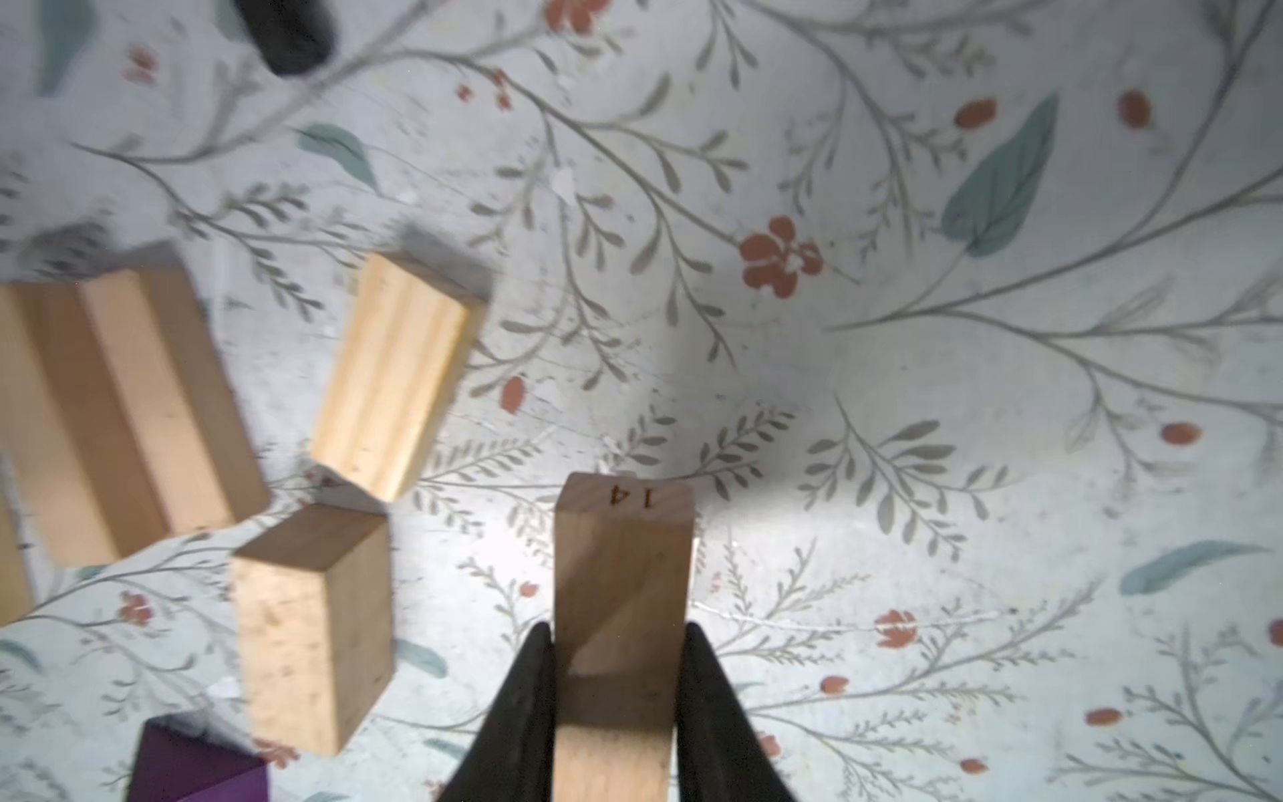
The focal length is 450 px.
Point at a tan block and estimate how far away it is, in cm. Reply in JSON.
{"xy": [625, 522], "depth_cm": 7.7}
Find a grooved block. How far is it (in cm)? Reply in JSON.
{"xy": [416, 315], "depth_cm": 11.5}
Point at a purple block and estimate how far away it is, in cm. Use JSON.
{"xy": [184, 770], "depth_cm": 17.3}
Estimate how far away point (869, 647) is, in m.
0.132
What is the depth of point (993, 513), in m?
0.118
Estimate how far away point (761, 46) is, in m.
0.103
